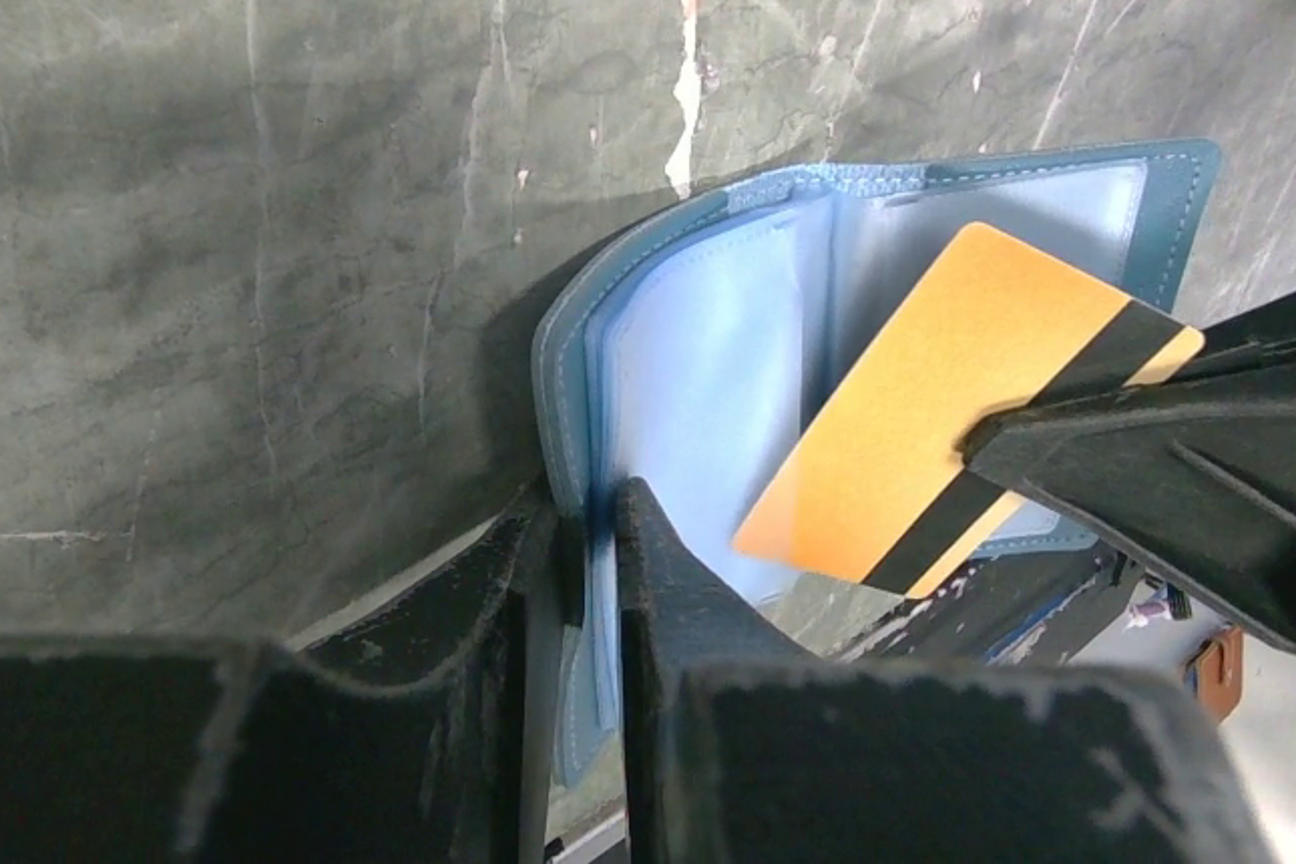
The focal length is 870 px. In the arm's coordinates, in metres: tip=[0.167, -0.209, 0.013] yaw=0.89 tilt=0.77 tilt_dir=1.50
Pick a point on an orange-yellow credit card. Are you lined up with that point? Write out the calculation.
Orange-yellow credit card: pixel (1009, 332)
Going straight down, the gripper lands at: (558, 464)
Gap right in the picture ~ 0.071 m
Gap up in the picture ~ 0.022 m
Picture right, in the arm's axes = (cos(yaw), sin(yaw)) = (cos(0.89), sin(0.89)) = (0.629, 0.777)
Picture up, in the arm's axes = (-sin(yaw), cos(yaw)) = (-0.777, 0.629)
Move = gap right * picture right + gap up * picture up = 0.071 * (0.629, 0.777) + 0.022 * (-0.777, 0.629) = (0.028, 0.069) m
Target = tip + move = (0.167, -0.209) + (0.028, 0.069) = (0.195, -0.140) m
Distance to move = sqrt(0.028**2 + 0.069**2) = 0.074 m
Lined up (within 0.02 m)? 0.074 >= 0.02, so no
